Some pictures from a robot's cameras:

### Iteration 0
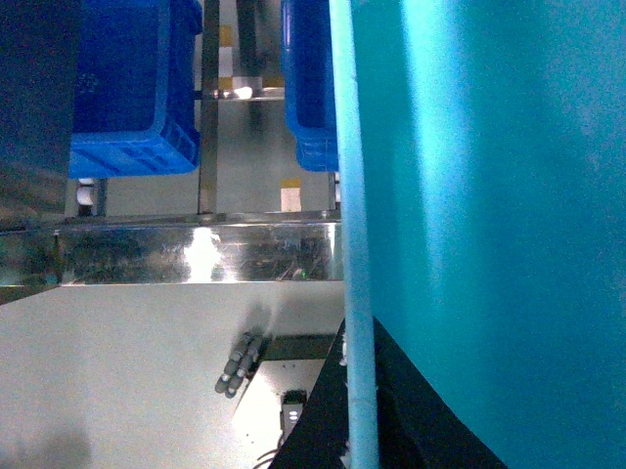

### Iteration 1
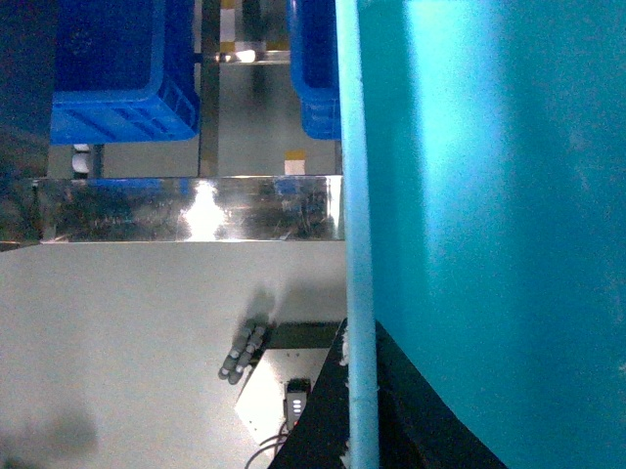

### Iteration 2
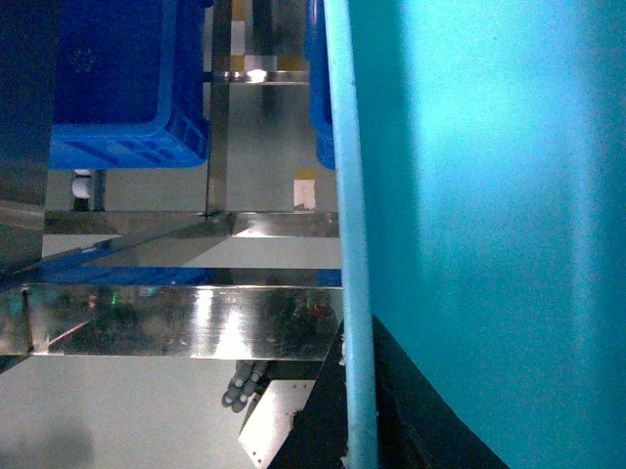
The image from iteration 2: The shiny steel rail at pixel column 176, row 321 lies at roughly 0.203 m from the camera.
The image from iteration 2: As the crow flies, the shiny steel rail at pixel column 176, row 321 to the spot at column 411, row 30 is 0.173 m.
